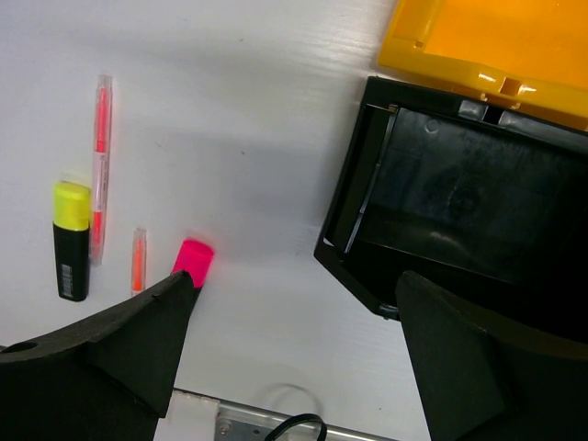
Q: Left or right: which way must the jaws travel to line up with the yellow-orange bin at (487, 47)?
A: Right.
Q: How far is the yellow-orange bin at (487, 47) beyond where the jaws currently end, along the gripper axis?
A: 5.5 inches.
